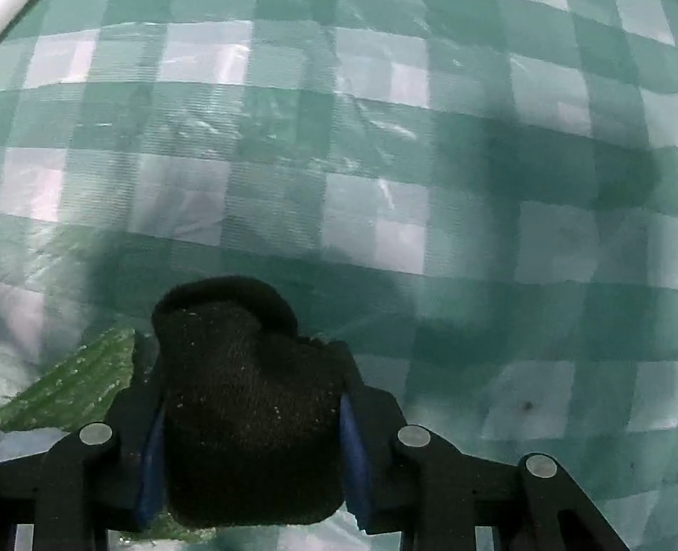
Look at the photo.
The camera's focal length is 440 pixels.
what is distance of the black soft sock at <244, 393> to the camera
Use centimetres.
The black soft sock at <244, 393> sits about 8.9 centimetres away.
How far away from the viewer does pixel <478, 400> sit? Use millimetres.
145 millimetres or so.
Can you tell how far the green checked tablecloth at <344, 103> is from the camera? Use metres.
Depth: 0.146 metres.
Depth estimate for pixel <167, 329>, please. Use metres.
Estimated at 0.095 metres.
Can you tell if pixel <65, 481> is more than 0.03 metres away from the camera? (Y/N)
Y
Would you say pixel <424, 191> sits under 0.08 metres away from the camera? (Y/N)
N
